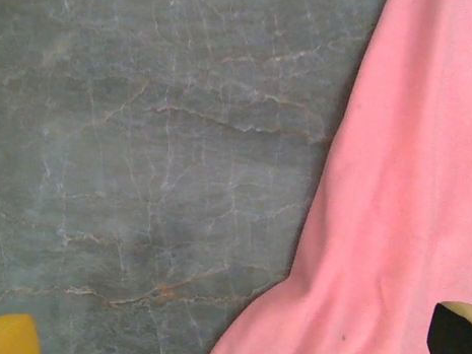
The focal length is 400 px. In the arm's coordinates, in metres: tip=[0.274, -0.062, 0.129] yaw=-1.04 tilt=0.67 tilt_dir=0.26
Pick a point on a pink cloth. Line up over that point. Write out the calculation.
Pink cloth: at (432, 210)
Where the gripper would land: (188, 286)
Offset right in the image ≈ 0.144 m
Offset up in the image ≈ 0.040 m
Image right, in the arm's axes = (cos(yaw), sin(yaw)) = (cos(-1.04), sin(-1.04)) = (0.506, -0.862)
Image up, in the arm's axes = (-sin(yaw), cos(yaw)) = (0.862, 0.506)
Move = offset right · image right + offset up · image up = 0.144 · (0.506, -0.862) + 0.040 · (0.862, 0.506) = (0.107, -0.104) m
Goal = tip + move = (0.274, -0.062) + (0.107, -0.104) = (0.381, -0.166) m
Length of the move = √(0.107² + (-0.104)²) = 0.149 m
Lined up before moving (within 0.02 m)? 0.149 ≥ 0.02, so no
